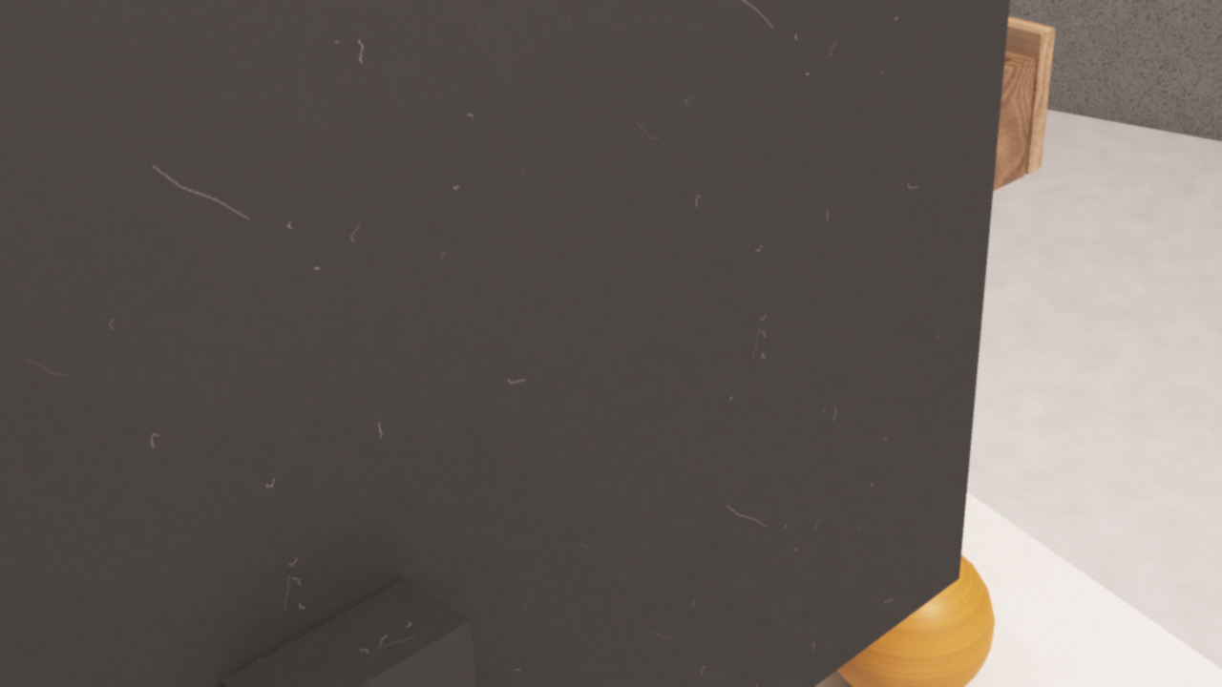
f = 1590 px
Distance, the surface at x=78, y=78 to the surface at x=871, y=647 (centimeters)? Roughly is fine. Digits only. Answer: 52
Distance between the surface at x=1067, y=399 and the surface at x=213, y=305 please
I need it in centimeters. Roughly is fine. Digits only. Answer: 237
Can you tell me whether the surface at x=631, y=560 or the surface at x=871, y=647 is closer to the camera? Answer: surface at x=631, y=560
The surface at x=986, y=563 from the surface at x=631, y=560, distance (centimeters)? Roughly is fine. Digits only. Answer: 43
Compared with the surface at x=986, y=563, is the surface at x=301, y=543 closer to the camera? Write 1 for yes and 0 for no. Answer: 1
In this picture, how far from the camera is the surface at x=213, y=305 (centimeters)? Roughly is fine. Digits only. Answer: 34
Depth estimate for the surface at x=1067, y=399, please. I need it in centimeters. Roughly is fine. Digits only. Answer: 256
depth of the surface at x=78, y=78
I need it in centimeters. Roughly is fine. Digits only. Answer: 30
